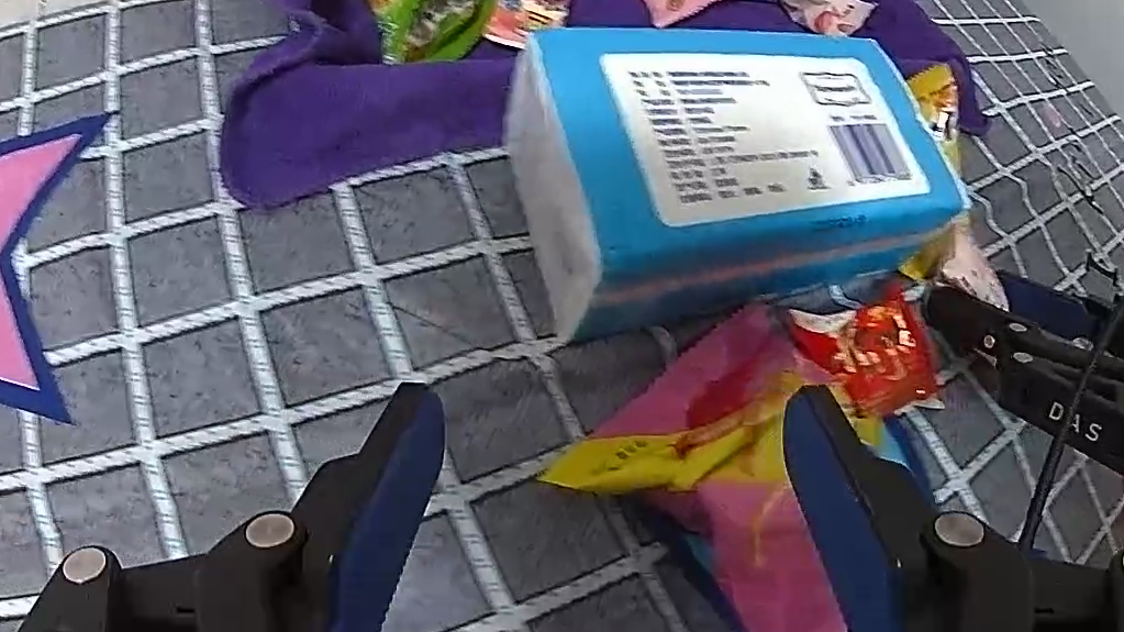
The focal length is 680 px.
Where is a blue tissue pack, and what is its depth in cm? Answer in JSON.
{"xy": [689, 172], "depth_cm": 19.7}
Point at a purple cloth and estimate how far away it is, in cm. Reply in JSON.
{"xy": [316, 112], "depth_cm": 20.5}
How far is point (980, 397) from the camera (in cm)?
25.2
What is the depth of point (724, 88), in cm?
22.0
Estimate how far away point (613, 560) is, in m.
0.181
